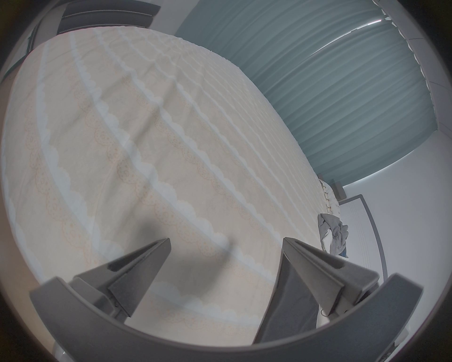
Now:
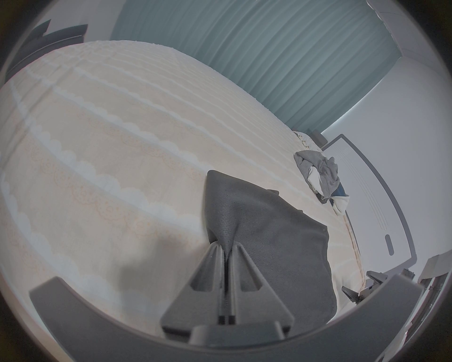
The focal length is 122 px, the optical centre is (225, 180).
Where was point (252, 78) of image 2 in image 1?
[299, 118]
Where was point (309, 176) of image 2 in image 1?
[324, 237]
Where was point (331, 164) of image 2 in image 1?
[343, 231]
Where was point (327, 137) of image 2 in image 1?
[347, 193]
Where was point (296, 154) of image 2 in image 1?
[320, 215]
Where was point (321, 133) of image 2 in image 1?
[343, 187]
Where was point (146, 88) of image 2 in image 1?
[249, 150]
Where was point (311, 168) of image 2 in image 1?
[328, 231]
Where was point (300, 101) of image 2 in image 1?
[335, 153]
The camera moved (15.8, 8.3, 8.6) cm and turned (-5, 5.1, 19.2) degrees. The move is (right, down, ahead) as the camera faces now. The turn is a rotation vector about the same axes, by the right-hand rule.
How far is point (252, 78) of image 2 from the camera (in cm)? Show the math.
In image 1: (299, 118)
Lens distortion: too large to triangulate
Depth by eye: about 110.1 cm
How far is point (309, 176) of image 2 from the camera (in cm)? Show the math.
In image 1: (324, 237)
Lens distortion: too large to triangulate
Depth by eye: about 41.9 cm
